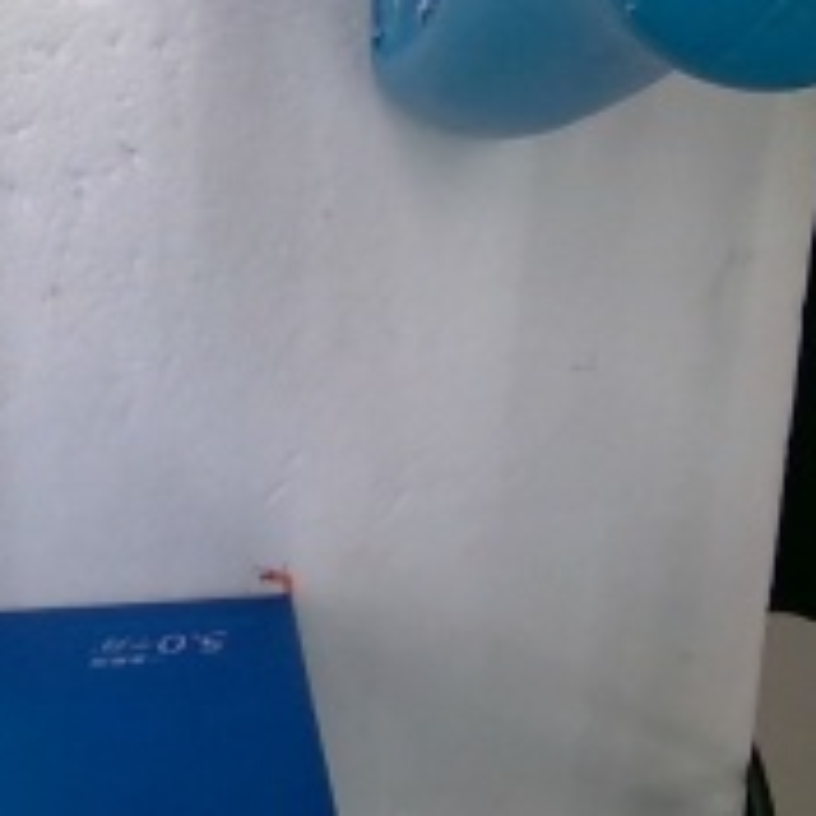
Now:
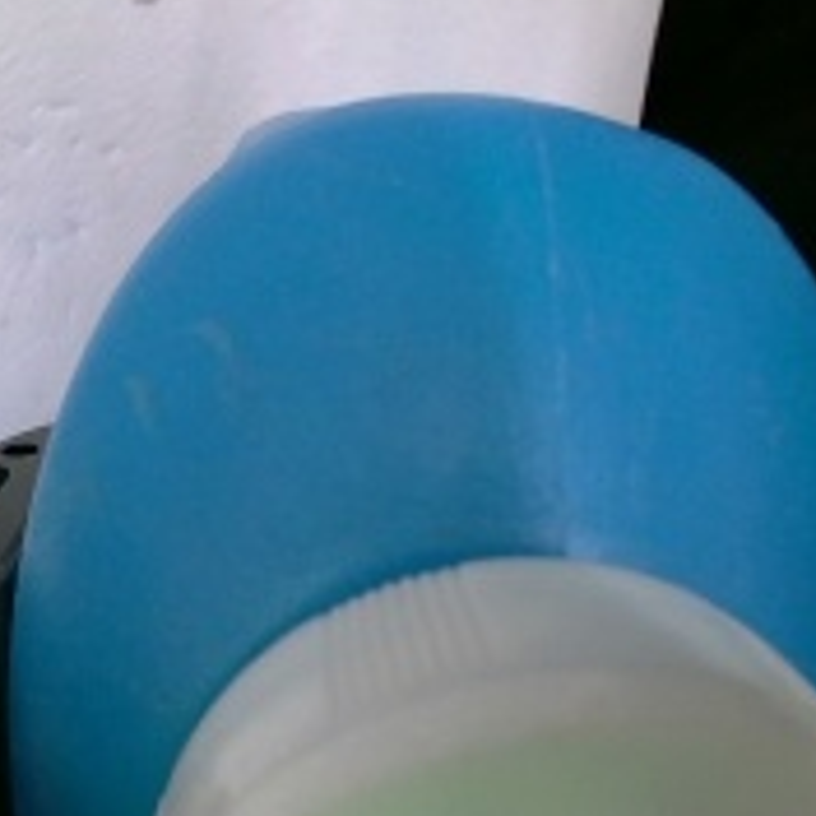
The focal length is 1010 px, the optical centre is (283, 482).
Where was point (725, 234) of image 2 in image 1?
out of view
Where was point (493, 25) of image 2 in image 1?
out of view
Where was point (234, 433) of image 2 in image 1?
out of view
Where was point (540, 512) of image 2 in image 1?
out of view
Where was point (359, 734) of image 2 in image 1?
out of view
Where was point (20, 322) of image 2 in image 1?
[74, 286]
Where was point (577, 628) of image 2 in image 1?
out of view
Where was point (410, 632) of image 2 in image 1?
out of view
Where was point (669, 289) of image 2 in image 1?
out of view
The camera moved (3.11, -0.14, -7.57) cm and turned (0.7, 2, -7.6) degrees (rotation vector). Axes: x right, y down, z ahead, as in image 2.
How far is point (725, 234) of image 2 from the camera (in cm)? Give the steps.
Same point in image 1: out of view, so can't triangulate
Depth by eye ≈ 9.2 cm
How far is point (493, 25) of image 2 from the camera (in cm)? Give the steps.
Same point in image 1: out of view, so can't triangulate
Depth by eye ≈ 31.6 cm
